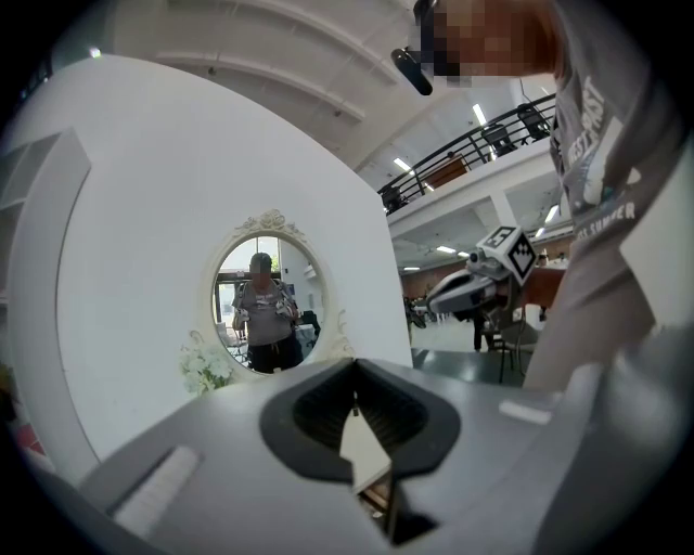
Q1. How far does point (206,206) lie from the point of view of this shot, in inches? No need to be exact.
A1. 19in

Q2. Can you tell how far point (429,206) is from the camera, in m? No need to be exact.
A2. 2.64m

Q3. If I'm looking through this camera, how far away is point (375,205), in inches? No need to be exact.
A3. 47in

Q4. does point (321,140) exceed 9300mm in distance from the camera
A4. no

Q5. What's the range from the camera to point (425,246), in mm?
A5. 4260mm

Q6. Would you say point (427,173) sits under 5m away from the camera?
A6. yes

